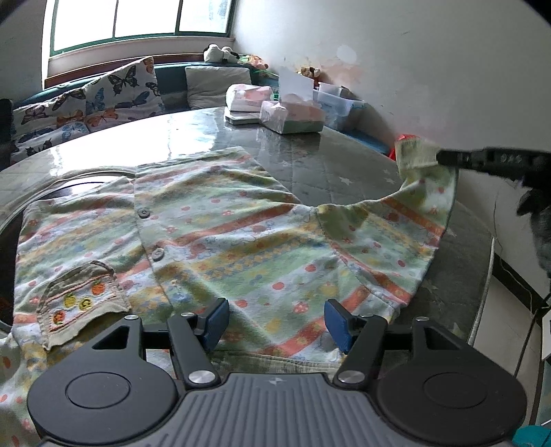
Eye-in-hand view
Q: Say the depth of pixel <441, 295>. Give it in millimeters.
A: 225 mm.
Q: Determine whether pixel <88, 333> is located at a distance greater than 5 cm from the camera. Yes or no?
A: Yes.
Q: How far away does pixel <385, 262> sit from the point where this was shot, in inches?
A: 9.6 in.
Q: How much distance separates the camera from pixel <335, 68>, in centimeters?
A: 169.5 cm.
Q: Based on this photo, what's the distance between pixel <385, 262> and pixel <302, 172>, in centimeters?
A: 19.3 cm.
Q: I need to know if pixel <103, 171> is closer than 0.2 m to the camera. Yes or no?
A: No.
